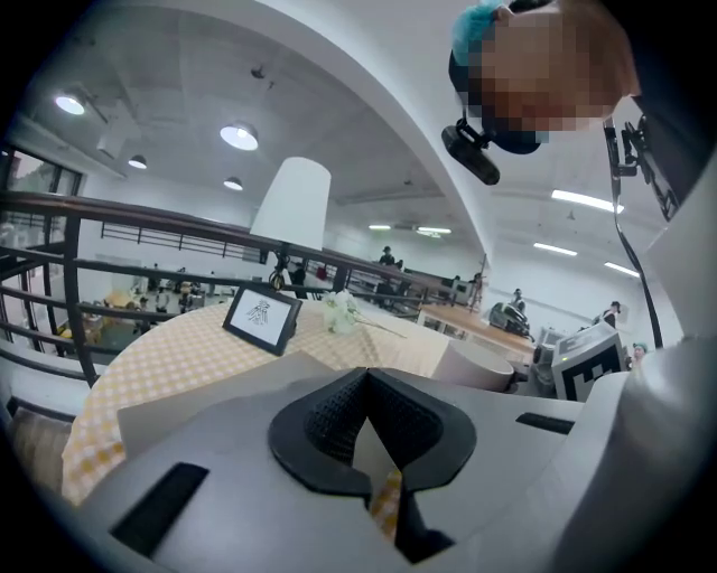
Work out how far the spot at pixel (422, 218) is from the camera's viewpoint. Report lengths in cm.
518 centimetres

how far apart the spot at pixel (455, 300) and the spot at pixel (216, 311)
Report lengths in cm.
338 centimetres

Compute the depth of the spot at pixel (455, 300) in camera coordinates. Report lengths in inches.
117 inches

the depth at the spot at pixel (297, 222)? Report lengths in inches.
11 inches

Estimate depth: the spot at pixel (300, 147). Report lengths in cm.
300 centimetres

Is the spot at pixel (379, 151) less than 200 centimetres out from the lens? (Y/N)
N

